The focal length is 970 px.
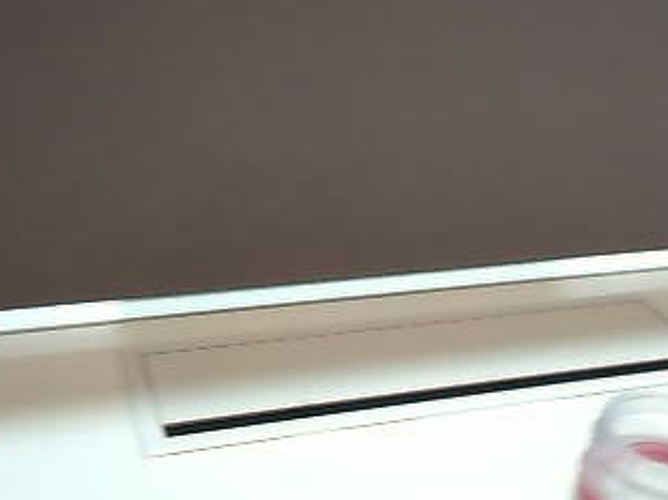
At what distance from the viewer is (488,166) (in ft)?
2.286

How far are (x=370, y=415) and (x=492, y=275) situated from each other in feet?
0.707

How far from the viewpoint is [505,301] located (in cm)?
74.1

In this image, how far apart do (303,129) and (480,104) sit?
0.409 ft

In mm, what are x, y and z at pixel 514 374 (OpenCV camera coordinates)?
(119, 82, 643)

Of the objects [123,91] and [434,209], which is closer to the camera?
[123,91]

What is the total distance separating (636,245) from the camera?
2.544 ft

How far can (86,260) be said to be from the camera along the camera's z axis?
2.137 feet

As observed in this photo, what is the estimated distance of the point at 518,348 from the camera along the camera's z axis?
674 millimetres

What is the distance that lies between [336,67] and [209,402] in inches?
8.93

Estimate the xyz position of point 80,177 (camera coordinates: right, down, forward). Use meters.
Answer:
(-0.161, -0.047, 0.620)

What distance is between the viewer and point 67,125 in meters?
0.600

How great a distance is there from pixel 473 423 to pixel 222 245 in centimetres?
21.2

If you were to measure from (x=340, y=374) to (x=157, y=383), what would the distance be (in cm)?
11.6

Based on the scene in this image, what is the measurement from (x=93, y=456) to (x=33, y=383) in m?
0.088

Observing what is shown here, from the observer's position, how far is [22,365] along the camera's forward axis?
2.036ft

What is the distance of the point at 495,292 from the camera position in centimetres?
75.1

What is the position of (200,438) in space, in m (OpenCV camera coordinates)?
(-0.076, 0.108, 0.558)

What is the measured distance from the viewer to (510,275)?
767 millimetres

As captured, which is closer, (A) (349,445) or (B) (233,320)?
(A) (349,445)
